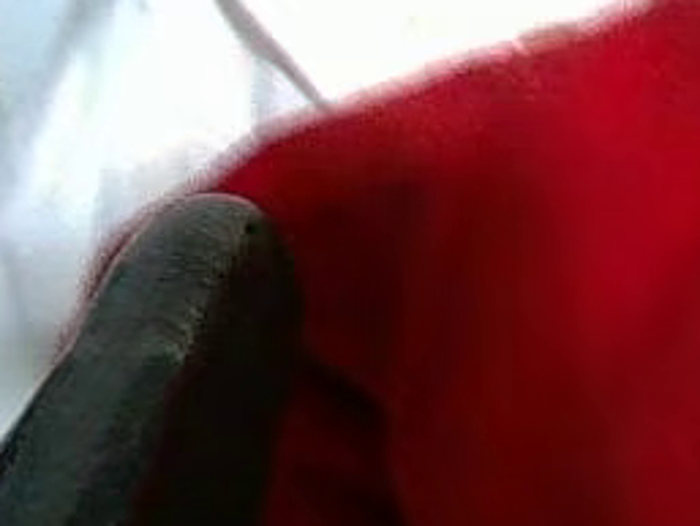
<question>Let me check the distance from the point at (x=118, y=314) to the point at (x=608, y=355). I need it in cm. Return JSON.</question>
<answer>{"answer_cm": 3.9}</answer>
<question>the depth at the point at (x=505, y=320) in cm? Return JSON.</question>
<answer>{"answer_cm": 9.5}</answer>
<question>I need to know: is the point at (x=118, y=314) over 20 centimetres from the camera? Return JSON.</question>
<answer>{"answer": false}</answer>
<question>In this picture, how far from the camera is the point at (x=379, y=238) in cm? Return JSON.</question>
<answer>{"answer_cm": 10.4}</answer>
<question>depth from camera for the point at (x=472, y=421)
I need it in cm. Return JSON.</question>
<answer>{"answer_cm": 9.4}</answer>
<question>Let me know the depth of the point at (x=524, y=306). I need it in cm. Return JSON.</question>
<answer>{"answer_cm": 9.4}</answer>
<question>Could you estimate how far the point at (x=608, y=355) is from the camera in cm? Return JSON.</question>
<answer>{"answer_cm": 9.0}</answer>
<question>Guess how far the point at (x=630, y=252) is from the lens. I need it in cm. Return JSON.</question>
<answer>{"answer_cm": 9.4}</answer>
